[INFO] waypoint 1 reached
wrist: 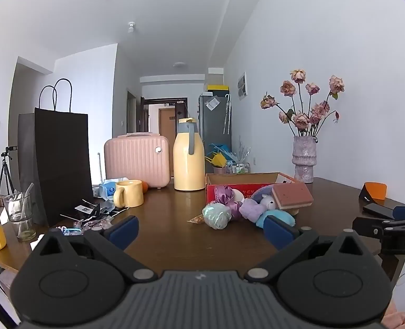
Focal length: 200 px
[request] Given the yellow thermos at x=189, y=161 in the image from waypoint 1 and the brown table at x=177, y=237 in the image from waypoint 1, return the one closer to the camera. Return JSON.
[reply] {"value": "brown table"}
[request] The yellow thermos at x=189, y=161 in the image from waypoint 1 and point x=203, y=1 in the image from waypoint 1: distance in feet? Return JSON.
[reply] {"value_ft": 7.2}
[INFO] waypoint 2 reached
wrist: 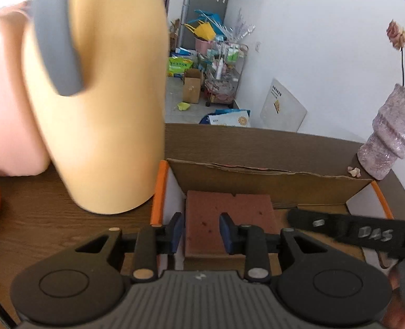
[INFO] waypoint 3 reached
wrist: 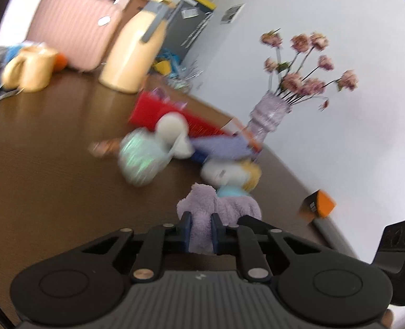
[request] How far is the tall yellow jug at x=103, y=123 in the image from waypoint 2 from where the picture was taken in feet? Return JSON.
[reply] {"value_ft": 0.4}
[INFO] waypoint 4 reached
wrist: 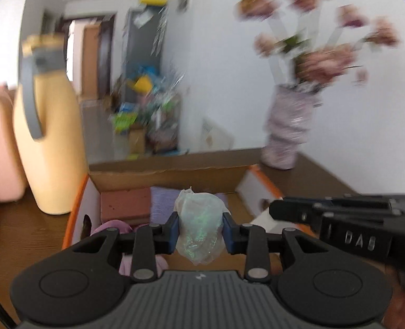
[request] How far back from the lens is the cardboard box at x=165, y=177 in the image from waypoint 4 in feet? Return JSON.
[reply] {"value_ft": 1.2}
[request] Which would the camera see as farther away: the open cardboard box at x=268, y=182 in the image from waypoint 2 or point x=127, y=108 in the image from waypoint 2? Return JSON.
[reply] {"value": "open cardboard box at x=268, y=182 in the image from waypoint 2"}
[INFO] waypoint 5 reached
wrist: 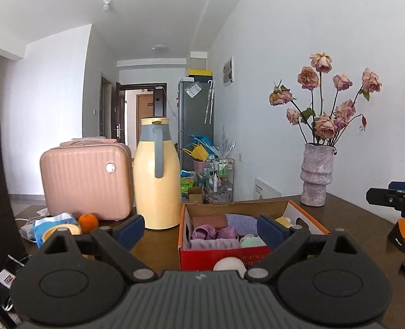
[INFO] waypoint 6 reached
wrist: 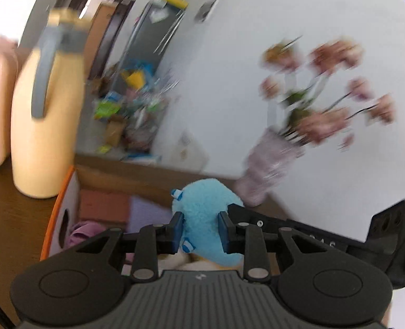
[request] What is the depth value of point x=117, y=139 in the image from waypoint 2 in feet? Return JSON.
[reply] {"value_ft": 0.5}
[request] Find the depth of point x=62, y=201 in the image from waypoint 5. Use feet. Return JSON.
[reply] {"value_ft": 1.6}
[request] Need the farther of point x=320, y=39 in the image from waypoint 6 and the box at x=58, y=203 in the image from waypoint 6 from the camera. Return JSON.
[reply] {"value": "point x=320, y=39 in the image from waypoint 6"}
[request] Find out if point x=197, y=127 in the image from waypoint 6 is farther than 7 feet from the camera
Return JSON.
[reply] {"value": false}
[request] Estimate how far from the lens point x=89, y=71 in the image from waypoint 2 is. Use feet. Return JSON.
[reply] {"value_ft": 0.3}
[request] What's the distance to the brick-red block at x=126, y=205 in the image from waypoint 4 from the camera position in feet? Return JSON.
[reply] {"value_ft": 1.0}
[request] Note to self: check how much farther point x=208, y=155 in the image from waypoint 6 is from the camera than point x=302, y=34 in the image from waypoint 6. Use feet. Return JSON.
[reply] {"value_ft": 1.7}
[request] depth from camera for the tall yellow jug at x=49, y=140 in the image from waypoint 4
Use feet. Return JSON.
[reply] {"value_ft": 0.8}
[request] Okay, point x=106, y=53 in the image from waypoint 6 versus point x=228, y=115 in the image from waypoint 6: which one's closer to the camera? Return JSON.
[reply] {"value": "point x=228, y=115 in the image from waypoint 6"}
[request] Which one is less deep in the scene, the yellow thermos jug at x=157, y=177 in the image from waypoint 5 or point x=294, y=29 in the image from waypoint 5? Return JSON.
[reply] {"value": "yellow thermos jug at x=157, y=177 in the image from waypoint 5"}
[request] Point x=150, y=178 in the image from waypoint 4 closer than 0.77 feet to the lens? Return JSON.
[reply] {"value": false}
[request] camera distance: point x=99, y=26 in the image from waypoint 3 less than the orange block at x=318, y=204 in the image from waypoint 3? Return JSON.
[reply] {"value": true}
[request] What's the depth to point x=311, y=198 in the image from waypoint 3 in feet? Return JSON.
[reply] {"value_ft": 2.0}
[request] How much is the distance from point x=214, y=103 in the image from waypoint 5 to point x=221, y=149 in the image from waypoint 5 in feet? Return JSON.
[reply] {"value_ft": 2.8}
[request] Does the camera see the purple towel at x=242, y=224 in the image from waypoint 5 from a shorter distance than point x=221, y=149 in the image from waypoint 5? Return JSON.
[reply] {"value": true}
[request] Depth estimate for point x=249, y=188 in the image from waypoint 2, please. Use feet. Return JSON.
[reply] {"value_ft": 0.8}
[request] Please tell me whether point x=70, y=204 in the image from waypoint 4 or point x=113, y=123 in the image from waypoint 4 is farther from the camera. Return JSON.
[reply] {"value": "point x=113, y=123 in the image from waypoint 4"}
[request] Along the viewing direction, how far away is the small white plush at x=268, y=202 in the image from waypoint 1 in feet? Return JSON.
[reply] {"value_ft": 1.6}
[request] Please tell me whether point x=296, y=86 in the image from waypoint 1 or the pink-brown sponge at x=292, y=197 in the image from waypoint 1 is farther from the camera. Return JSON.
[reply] {"value": "point x=296, y=86 in the image from waypoint 1"}
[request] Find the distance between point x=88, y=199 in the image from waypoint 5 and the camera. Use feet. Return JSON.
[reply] {"value_ft": 1.7}
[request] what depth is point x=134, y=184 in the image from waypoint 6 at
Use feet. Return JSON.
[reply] {"value_ft": 1.2}
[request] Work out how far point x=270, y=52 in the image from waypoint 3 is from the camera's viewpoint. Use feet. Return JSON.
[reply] {"value_ft": 3.9}
